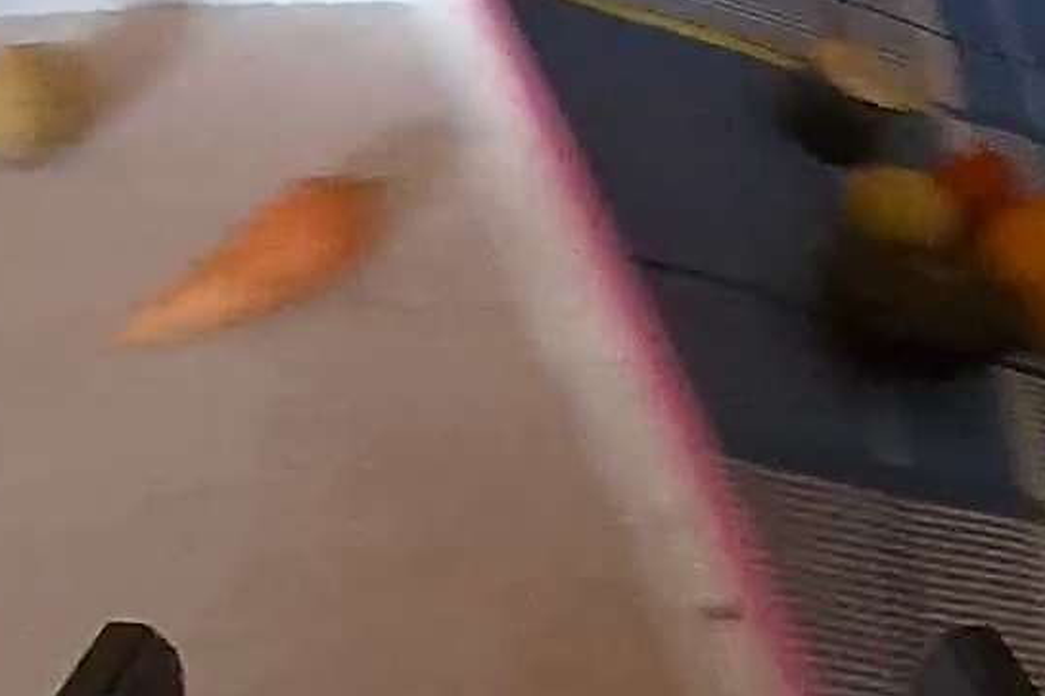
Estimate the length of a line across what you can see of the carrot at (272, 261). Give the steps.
True size ≈ 5.5 cm
Edge pixels: (164, 343), (377, 183)
Size in pixels = √((377 - 164)² + (343 - 183)²) = 266 px
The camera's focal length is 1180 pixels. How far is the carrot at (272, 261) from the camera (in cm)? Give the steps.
Depth = focal length · true size / size in pixels = 1180 · 5.5 / 266 = 24.4 cm
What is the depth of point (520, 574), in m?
0.21
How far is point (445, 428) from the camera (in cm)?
23.0
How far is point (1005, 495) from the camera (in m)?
0.26
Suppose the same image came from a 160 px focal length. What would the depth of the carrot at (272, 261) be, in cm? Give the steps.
Depth = focal length · true size / size in pixels = 160 · 5.5 / 266 = 3.3 cm
